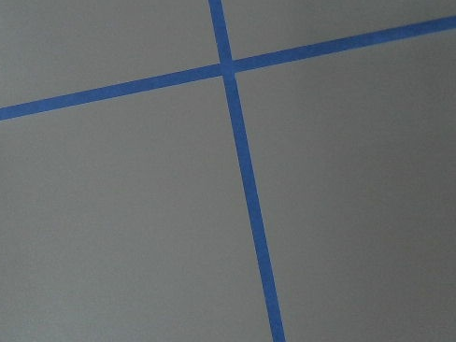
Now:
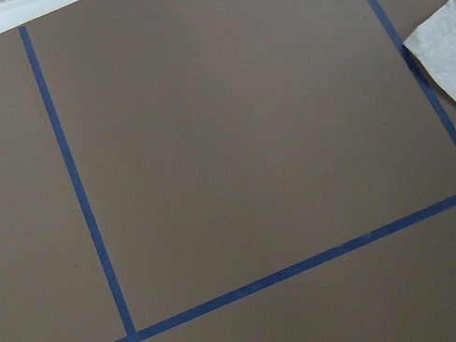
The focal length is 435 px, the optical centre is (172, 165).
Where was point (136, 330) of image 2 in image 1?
[234, 58]
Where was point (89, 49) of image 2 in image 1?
out of view
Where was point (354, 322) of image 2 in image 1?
out of view
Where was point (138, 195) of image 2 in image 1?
out of view
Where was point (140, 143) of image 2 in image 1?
out of view
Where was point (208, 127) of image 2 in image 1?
out of view
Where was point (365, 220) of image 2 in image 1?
out of view
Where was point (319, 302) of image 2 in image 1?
out of view
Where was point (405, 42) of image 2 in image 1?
out of view
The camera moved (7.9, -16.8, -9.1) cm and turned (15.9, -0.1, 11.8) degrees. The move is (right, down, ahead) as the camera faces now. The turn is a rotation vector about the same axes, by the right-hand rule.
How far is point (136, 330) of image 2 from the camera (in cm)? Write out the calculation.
Match in image 1: (234, 58)
Lens distortion: small
Corrected for the turn = (234, 58) rotated by (-15.9, 0.1, -11.8) degrees = (223, 170)
Shift in y = 170 - 330 = -160 px
Pixels from centre = 170 - 165 = 5 px
Depth = (focal length * move down - pixels from centre * move ahead) / shift = (435 * (-16.8) - 5 * (-9.1)) / (-160) = (-7308 - (-45.5)) / (-160) = -7262.5 / (-160) = 45.4 cm
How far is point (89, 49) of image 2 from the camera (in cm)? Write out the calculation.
Match in image 1: out of view, so can't triangulate
Depth by eye ≈ 53.2 cm
